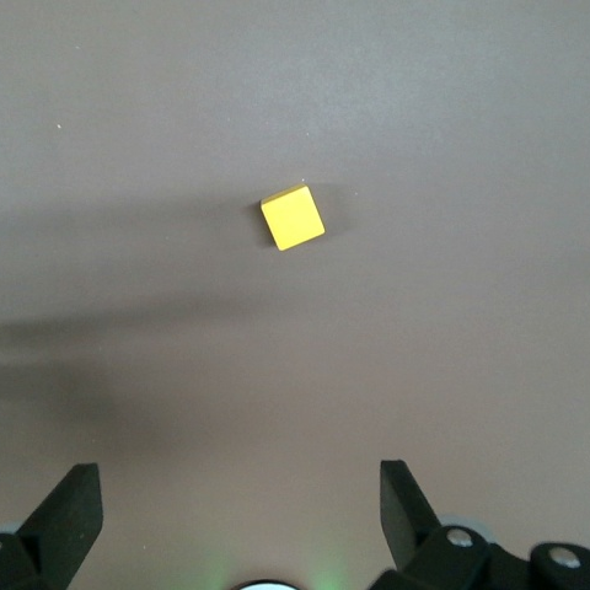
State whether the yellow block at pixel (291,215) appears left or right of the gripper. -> Right.
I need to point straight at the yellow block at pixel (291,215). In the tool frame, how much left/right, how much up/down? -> Shift 0.033 metres right and 0.103 metres up.
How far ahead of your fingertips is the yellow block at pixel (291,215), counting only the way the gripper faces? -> Around 0.317 metres forward.
